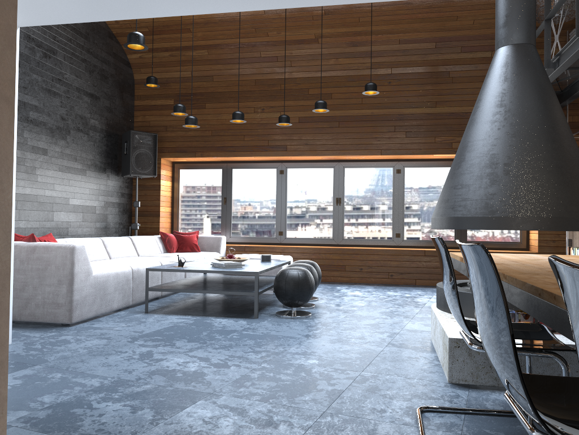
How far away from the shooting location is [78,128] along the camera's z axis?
6944 mm

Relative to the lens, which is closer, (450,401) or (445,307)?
(450,401)

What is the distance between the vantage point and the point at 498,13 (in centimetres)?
376

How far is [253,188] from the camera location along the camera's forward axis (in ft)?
28.0

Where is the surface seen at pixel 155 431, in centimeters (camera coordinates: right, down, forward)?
(-55, 89, 207)

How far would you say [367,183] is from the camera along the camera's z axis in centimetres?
816

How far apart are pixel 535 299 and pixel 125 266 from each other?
4455 mm

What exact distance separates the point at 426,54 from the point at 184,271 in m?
5.00

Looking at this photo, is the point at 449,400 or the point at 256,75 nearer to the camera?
the point at 449,400

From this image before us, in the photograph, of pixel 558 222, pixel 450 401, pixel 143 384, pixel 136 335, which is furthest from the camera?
pixel 136 335

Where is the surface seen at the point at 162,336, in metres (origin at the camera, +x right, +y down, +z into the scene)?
(-0.97, 0.92, 3.82)

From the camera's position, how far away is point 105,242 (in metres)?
5.95

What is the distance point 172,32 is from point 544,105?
586 cm

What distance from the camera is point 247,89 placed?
8.08 meters

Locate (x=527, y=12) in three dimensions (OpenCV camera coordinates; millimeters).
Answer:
(1736, -1486, 3653)

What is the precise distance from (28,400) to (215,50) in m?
6.51

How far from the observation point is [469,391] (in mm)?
2637

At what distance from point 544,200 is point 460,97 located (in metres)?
4.65

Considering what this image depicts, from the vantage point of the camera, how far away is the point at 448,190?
369cm

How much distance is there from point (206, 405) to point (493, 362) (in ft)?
5.02

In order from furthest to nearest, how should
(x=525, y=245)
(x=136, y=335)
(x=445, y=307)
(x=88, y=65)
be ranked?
(x=525, y=245), (x=88, y=65), (x=136, y=335), (x=445, y=307)

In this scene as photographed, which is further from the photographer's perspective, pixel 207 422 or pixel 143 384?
pixel 143 384

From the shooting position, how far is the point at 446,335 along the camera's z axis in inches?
113
